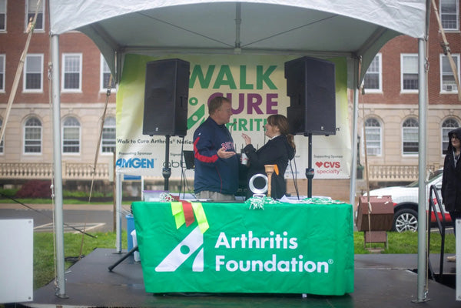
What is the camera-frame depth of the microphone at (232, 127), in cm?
630.1
